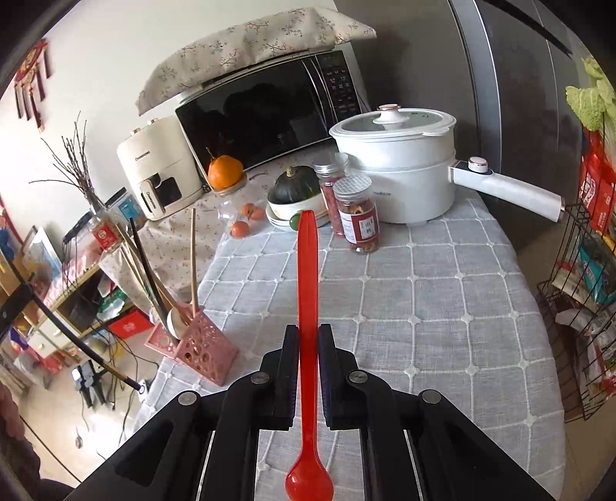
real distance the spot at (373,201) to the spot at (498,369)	277 millimeters.
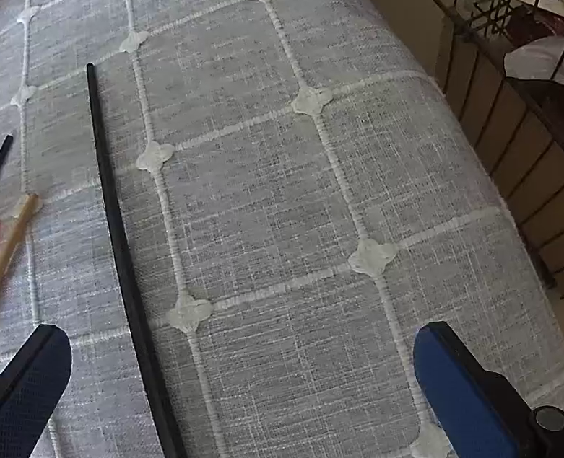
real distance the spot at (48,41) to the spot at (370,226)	206 millimeters.
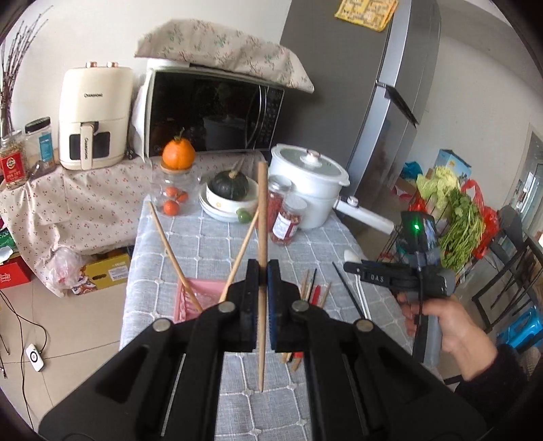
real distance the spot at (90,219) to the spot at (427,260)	750 millimeters.
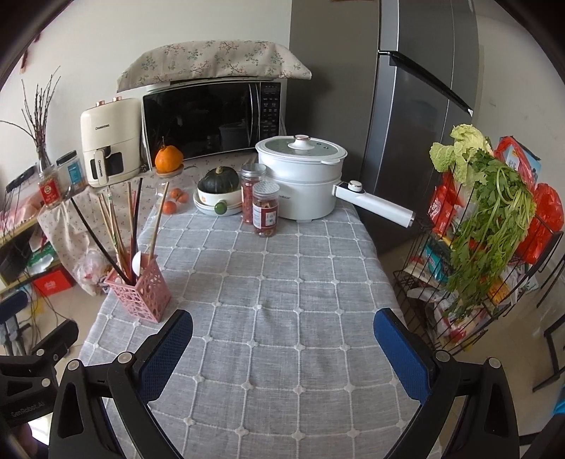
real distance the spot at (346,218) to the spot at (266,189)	250 millimeters.
